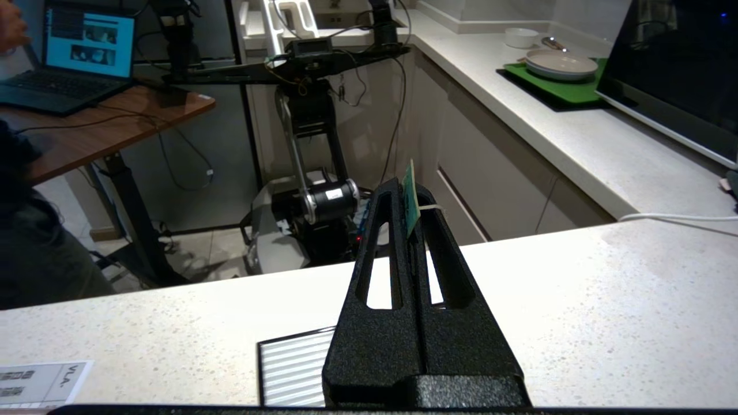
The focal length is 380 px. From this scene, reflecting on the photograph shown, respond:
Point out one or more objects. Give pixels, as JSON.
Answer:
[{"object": "small green paper tag", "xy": [410, 202]}, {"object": "thin white string", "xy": [432, 207]}]

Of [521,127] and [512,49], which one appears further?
[512,49]

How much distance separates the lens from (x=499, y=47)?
1.306m

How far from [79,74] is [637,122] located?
144.9cm

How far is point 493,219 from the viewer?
109.3cm

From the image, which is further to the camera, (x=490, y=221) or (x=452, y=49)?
(x=452, y=49)

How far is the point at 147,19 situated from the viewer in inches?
42.54

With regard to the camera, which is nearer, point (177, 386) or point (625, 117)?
point (177, 386)

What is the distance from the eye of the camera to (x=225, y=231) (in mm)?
1788

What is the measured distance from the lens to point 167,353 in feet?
1.257

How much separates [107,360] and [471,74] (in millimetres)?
1067

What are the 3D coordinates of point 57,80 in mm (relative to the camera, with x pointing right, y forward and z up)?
(-848, 1008, 363)

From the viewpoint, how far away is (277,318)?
0.421 metres

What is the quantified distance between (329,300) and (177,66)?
2.939 feet

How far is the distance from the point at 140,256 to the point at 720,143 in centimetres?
159.6

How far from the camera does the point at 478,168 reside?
113.8 centimetres

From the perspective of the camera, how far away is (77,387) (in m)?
0.353

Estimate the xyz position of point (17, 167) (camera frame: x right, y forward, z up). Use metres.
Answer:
(-0.683, 0.721, 0.092)
